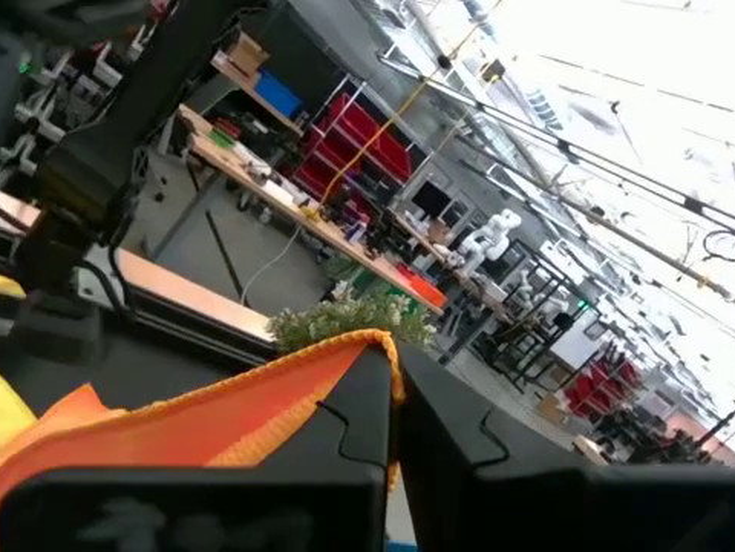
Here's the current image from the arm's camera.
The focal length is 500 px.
Q1. From this vantage point, how far off is the surface at column 75, row 75? [m]
A1. Depth: 1.80 m.

Q2. which is deeper the surface at column 222, row 149 or the surface at column 544, row 264
A2. The surface at column 544, row 264, it's more distant.

Q3. Which is closer to where the photo was taken from, the surface at column 489, row 163 or the surface at column 676, row 160?
A3. The closer one is the surface at column 676, row 160.

Q4. Where along the depth axis is the surface at column 388, row 160, counting from the camera? [m]
A4. About 4.85 m.

Q5. How far does the camera sit from the surface at column 564, row 161? [m]
A5. Around 4.86 m.

